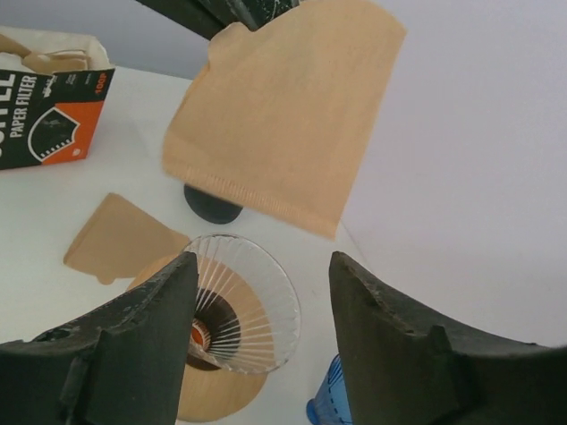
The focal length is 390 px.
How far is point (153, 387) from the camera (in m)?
0.090
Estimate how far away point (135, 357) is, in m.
0.078
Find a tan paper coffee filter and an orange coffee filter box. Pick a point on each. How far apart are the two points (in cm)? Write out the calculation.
Tan paper coffee filter: at (271, 129), depth: about 14.3 cm
Orange coffee filter box: at (23, 78), depth: about 32.4 cm
Gap in the image plane: about 22.5 cm
Depth gap = 32.4 - 14.3 = 18.1 cm
Straight-line distance = sqrt(gap in the image plane^2 + depth gap^2) = sqrt(22.5^2 + 18.1^2) = 28.9 cm
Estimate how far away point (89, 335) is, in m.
0.071
